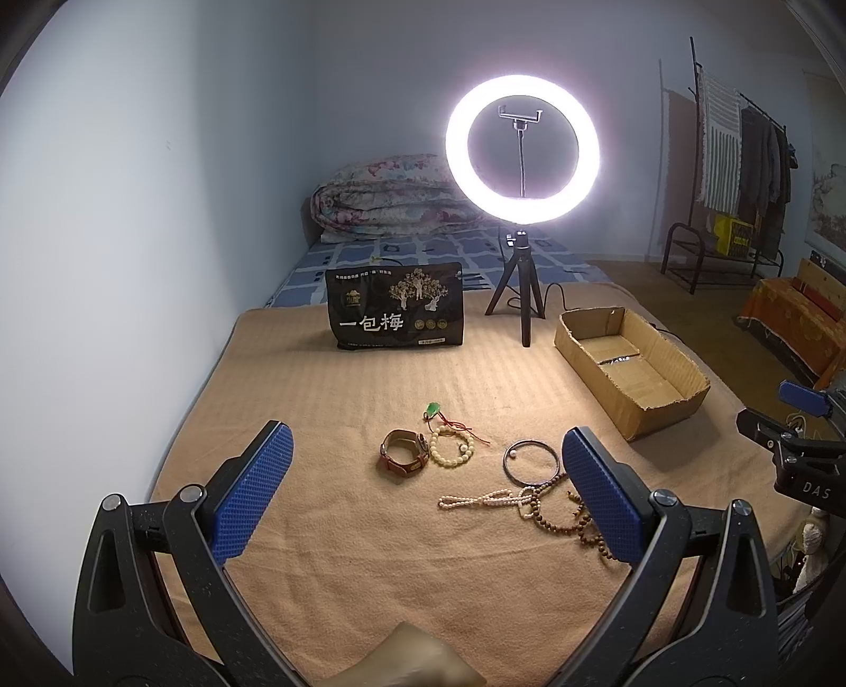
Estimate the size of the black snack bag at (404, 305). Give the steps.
True size ≈ 23.4 cm
Edges: (327, 309), (463, 303)
Apparent size = sqrt((463 - 327)^2 + (309 - 303)^2) = 136 px
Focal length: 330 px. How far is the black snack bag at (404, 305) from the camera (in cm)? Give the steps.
Depth = focal length * true size / apparent size = 330 * 23.4 / 136 = 56.8 cm
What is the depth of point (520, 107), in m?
0.416
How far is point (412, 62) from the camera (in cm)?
122.0
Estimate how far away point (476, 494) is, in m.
0.325
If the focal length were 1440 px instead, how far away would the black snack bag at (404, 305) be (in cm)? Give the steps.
Depth = focal length * true size / apparent size = 1440 * 23.4 / 136 = 247.8 cm
